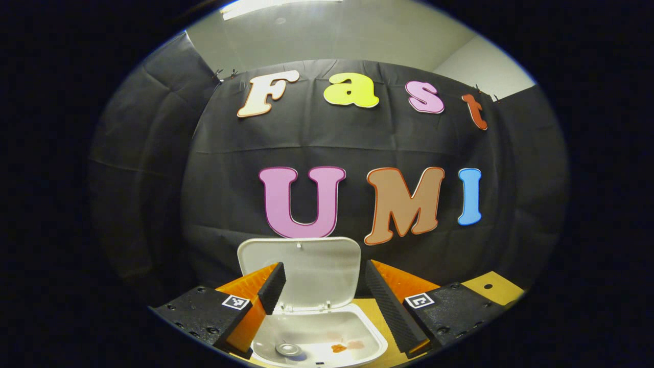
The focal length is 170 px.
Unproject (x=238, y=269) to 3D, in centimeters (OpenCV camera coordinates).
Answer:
(-38.5, 41.4, 53.5)

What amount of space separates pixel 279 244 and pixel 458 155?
710 mm

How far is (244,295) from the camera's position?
7.3 cm

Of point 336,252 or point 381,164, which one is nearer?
point 336,252

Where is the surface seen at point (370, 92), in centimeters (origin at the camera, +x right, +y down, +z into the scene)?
(17.8, -43.5, 54.9)

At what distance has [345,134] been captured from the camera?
546 millimetres

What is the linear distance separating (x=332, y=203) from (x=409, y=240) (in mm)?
339

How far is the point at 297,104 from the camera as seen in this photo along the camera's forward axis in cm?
56.8

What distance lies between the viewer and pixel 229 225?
0.548 m

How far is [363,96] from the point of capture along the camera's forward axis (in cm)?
55.0

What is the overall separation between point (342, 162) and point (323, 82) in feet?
1.416

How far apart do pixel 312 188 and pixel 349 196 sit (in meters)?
0.125

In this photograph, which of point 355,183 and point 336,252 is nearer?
point 336,252

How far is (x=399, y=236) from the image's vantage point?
1.721 feet

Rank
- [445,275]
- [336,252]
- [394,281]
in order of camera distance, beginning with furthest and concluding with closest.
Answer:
[445,275], [336,252], [394,281]

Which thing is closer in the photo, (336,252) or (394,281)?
(394,281)

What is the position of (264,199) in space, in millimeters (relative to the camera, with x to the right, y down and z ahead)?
(-229, 56, 560)

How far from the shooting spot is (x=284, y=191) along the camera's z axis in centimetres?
55.4

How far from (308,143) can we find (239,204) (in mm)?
368

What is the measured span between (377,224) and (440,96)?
28.21 inches

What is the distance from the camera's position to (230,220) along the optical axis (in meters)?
0.550

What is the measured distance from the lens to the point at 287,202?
21.78 inches

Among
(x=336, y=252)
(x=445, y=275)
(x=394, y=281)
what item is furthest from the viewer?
(x=445, y=275)
